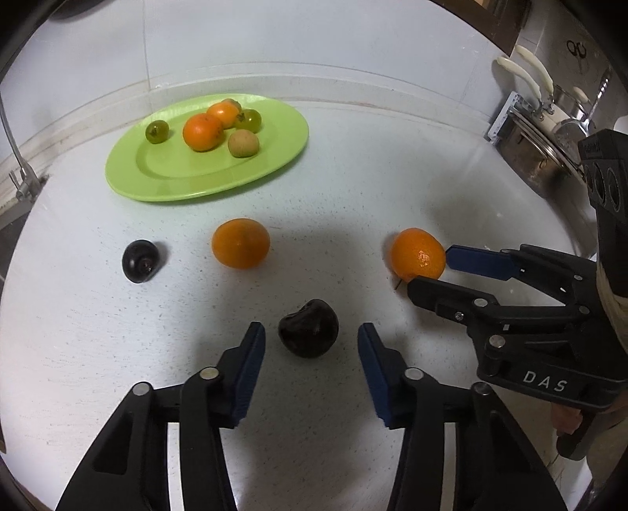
What's the distance to the round dark fruit located at column 140, row 260 from the camera position?
~121 millimetres
Planning a pinch grasp: is the dark wrinkled fruit located at column 309, row 333 narrower than the 20 millimetres finger gap?
no
Which is at a greater distance from the camera, the larger orange or the green plate?
the green plate
